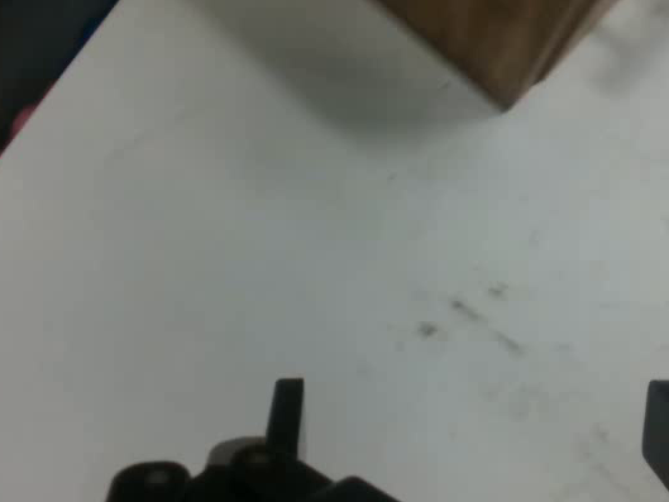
[INFO] spatial distance the box at pixel (498,9) to the spot at (330,431) (m): 0.242
[INFO] the box at pixel (498,9) depth value (m): 0.390
[INFO] the spot at (493,205) / the spot at (376,146) distance (m): 0.078
[INFO] the spot at (380,452) z distance from camera (m): 0.423
[INFO] the spot at (600,387) range from camera (m): 0.427
[INFO] the spot at (330,431) depth estimate (m): 0.426
